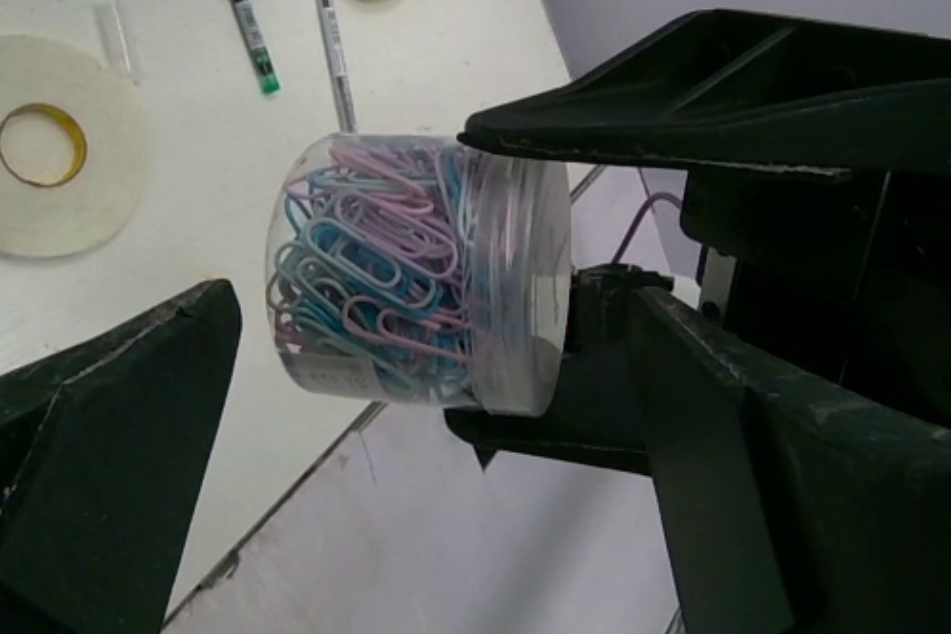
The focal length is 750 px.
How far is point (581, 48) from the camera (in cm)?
81.4
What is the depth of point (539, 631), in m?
0.660
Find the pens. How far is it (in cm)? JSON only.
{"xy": [243, 0], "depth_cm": 47.1}
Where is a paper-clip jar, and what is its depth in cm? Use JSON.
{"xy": [415, 275], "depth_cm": 14.3}
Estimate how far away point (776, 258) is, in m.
0.184
